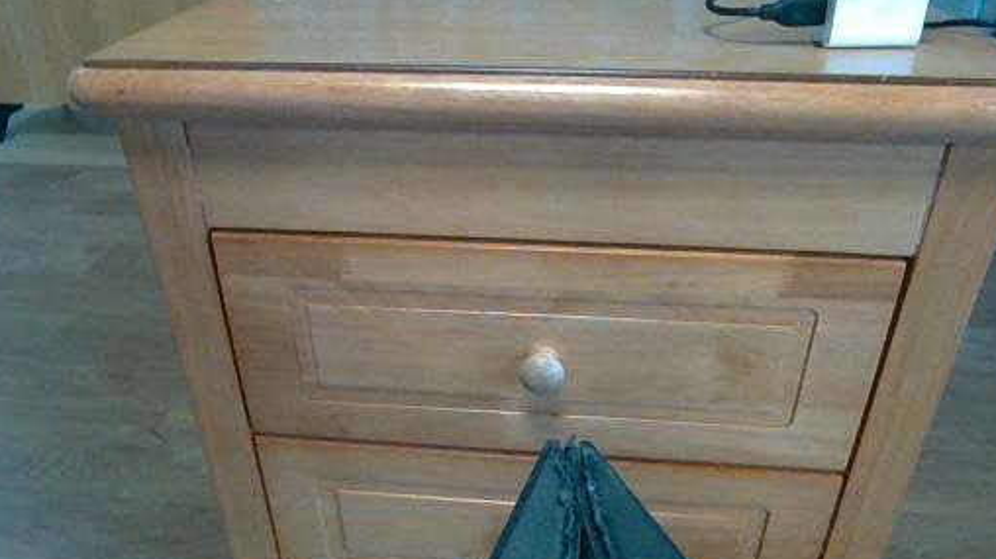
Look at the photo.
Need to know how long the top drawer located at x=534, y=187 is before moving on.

0.366 m

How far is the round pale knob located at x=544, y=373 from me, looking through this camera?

0.429 m

